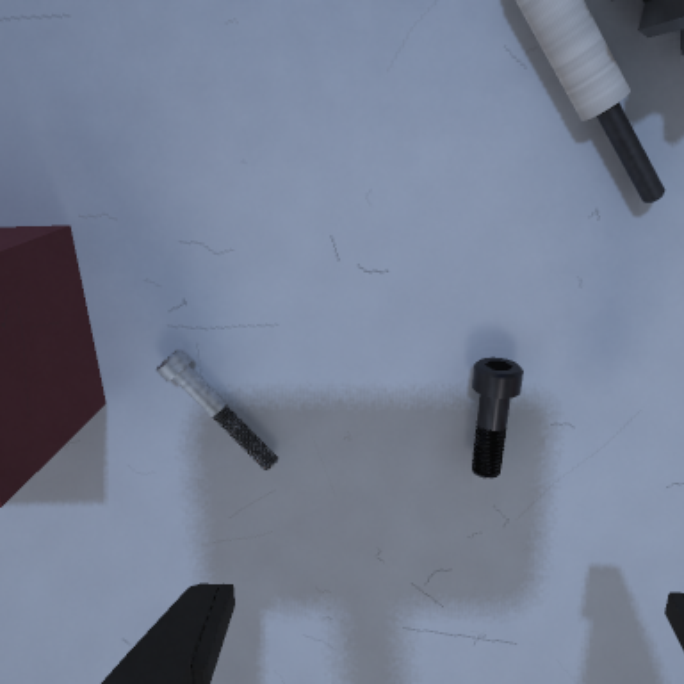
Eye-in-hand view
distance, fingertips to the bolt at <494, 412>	1.4 in
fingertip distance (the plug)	3.3 in
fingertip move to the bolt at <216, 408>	1.7 in left, 0.6 in up, 1.3 in forward
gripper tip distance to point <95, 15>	4.4 in
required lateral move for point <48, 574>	Left
